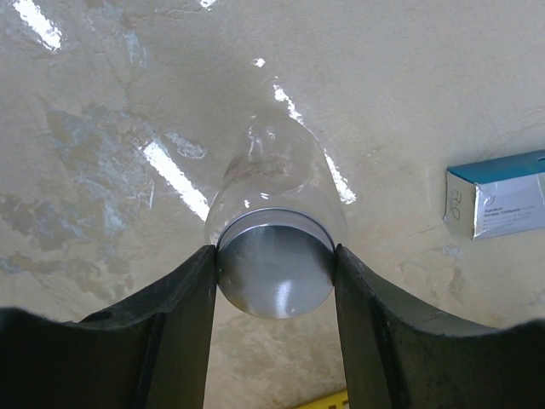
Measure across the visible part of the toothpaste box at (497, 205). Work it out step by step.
Physical size ≈ 6.1 cm
Endpoints: (489, 160), (503, 234)
Size in the image = √((503 - 489)² + (234 - 160)²) = 75 px
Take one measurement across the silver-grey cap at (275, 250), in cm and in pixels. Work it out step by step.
Physical size ≈ 4.8 cm
Endpoints: (275, 208), (275, 318)
Size in the image = 318 - 208 = 110 px
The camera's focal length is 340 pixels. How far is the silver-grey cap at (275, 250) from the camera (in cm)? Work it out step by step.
Depth = focal length · physical size / size in the image = 340 · 4.8 / 110 = 14.8 cm
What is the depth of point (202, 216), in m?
0.28
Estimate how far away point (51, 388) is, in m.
0.04
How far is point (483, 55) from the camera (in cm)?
24.8
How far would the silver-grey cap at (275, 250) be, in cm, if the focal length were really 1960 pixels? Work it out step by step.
Depth = focal length · physical size / size in the image = 1960 · 4.8 / 110 = 85.5 cm
